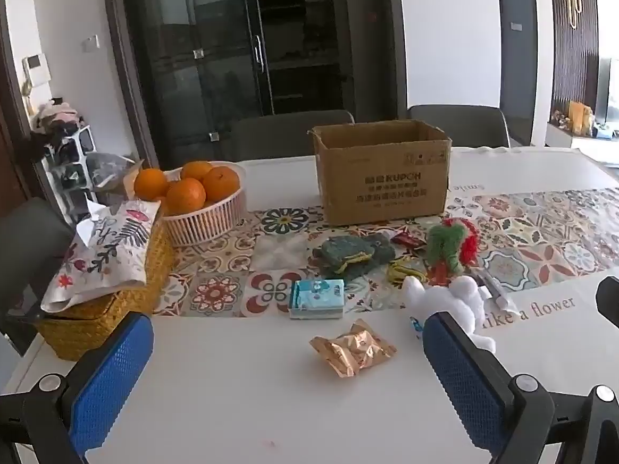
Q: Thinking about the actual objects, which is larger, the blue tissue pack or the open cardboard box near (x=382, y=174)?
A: the open cardboard box
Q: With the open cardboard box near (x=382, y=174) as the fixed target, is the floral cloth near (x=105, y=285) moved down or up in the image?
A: up
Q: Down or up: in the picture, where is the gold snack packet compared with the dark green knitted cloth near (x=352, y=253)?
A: down
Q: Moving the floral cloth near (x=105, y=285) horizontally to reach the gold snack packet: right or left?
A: right
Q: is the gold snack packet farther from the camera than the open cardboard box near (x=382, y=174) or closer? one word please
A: closer
